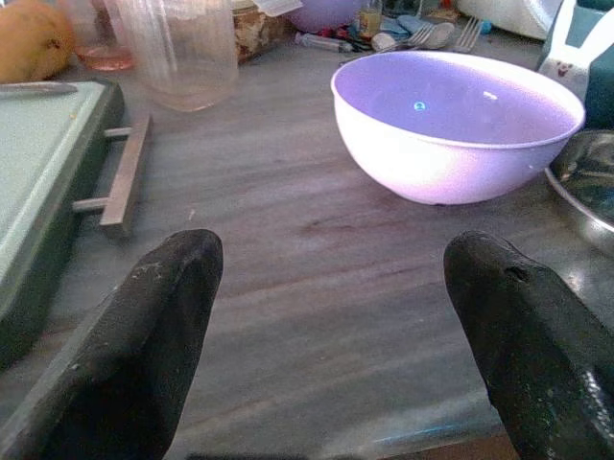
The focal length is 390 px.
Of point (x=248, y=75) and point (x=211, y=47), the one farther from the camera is point (x=248, y=75).
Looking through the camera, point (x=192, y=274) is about 0.078 m away.
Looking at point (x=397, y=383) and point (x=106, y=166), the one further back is point (x=106, y=166).
